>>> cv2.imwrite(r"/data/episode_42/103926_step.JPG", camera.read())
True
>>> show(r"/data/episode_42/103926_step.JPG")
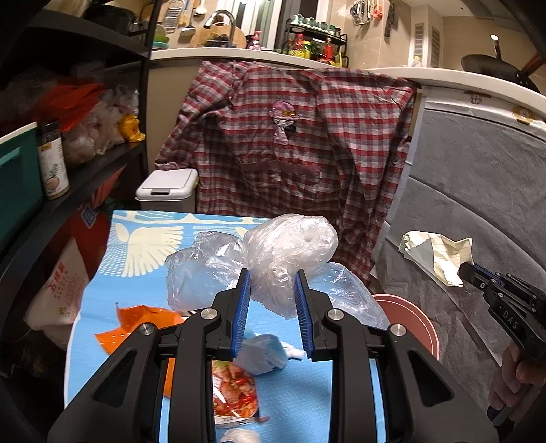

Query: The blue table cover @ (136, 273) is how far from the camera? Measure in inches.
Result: 13.1 in
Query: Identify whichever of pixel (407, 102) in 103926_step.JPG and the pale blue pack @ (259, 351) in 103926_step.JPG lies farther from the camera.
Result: Pixel (407, 102) in 103926_step.JPG
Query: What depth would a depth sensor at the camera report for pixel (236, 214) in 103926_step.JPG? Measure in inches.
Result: 34.8 in
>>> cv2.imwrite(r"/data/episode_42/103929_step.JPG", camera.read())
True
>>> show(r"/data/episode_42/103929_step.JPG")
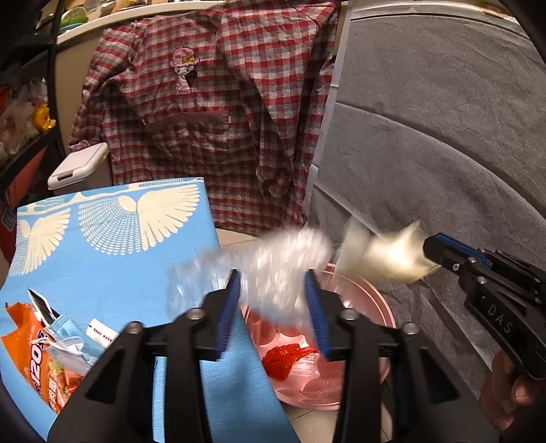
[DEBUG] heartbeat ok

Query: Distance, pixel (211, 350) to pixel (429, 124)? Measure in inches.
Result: 12.7 in
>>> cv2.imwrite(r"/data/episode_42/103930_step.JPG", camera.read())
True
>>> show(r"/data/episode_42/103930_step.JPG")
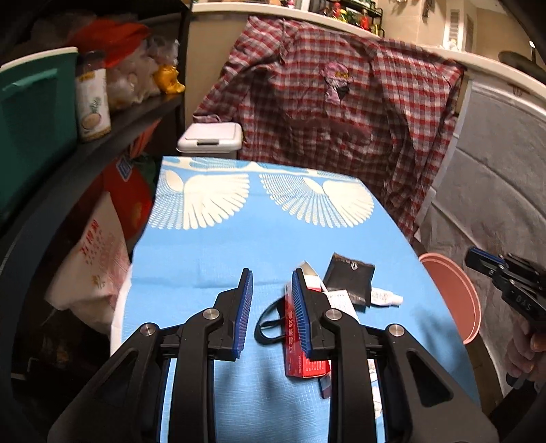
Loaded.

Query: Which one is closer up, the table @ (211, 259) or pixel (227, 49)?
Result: The table @ (211, 259)
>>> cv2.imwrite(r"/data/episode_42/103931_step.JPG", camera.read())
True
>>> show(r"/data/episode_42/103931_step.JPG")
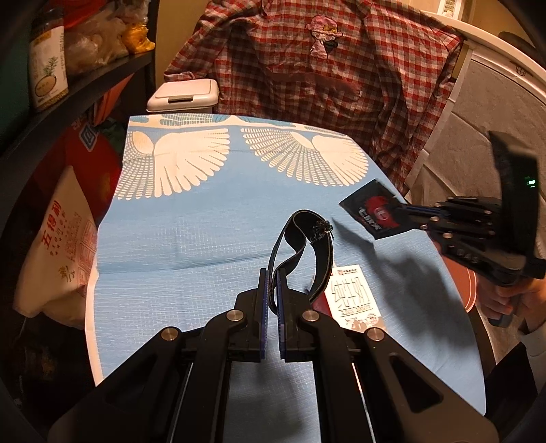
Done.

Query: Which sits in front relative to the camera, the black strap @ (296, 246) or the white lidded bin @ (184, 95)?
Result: The black strap
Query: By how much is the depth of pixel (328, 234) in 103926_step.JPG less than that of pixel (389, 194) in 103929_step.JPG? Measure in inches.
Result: 6.6 in
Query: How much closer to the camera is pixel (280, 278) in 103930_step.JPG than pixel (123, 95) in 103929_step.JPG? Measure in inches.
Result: 6.8 in
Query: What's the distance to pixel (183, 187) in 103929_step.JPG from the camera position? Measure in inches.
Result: 15.9 in
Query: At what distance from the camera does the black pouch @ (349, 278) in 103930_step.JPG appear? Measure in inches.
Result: 11.0 in
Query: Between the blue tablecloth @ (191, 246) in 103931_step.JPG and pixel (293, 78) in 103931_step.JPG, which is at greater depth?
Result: Pixel (293, 78) in 103931_step.JPG
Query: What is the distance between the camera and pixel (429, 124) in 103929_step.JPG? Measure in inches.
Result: 7.9 in
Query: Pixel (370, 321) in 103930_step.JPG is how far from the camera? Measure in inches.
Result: 9.0 in
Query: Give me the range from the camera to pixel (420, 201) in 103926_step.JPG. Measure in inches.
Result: 17.2 in
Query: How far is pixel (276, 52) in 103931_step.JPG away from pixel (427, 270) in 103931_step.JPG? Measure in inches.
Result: 27.3 in
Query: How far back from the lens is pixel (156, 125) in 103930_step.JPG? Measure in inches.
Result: 20.2 in
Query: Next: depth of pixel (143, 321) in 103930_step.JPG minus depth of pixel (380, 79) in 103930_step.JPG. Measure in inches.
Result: -10.9 in
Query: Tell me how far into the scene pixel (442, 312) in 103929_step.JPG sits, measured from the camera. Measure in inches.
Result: 8.2 in
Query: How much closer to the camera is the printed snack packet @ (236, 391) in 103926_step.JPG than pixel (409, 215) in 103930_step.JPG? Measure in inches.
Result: 18.0 in
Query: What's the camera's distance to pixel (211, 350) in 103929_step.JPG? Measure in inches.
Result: 2.5 in
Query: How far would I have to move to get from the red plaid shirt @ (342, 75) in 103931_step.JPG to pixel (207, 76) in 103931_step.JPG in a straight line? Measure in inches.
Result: 17.2 in
